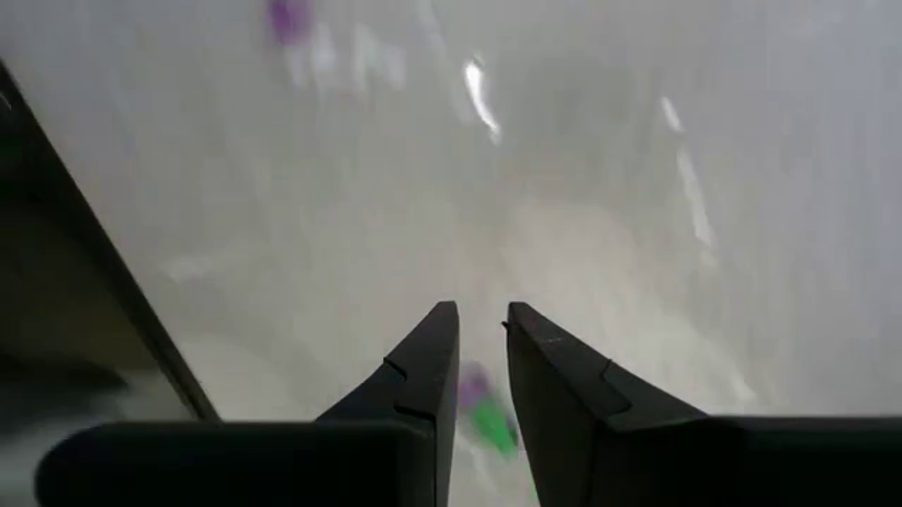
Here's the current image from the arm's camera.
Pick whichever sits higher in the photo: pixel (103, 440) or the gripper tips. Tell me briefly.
In the photo, the gripper tips appear higher than pixel (103, 440).
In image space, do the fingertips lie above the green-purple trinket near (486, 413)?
Yes.
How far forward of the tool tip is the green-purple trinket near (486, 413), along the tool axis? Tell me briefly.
The gripper's remaining advance to be level with the green-purple trinket near (486, 413) is 9.8 centimetres.
